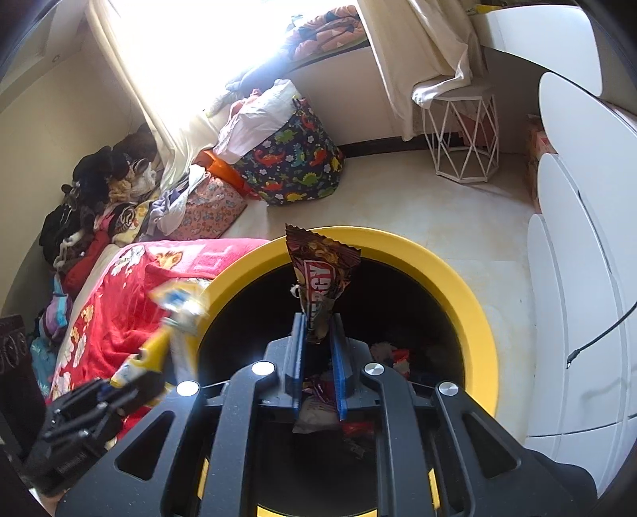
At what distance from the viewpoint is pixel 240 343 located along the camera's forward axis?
24.4 cm

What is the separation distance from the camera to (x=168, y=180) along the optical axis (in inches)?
56.86

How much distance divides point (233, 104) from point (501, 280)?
137.0 cm

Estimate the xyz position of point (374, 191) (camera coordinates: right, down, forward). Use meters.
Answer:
(0.278, -0.335, 1.125)

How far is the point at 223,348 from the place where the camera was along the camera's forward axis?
0.230 metres

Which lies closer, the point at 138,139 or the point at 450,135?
the point at 450,135

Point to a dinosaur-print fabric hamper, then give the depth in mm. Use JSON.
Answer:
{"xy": [295, 163], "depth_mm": 1079}

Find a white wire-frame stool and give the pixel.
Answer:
(462, 135)

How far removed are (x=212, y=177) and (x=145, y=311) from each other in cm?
130.8

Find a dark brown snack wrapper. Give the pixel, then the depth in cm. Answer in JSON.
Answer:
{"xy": [325, 275], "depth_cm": 10.5}

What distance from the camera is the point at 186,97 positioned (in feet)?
4.100

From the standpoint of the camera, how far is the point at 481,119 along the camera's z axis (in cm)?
68.4

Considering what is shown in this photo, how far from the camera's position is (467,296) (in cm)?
14.7

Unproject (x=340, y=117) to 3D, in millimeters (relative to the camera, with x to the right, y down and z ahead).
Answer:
(134, -801, 1192)

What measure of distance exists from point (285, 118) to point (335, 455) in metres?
1.150

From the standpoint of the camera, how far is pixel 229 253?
35.7 centimetres

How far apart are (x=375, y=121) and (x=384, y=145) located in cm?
16.1

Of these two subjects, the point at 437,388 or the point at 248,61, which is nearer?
the point at 437,388

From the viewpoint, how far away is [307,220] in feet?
3.917

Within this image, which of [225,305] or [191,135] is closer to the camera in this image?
[225,305]
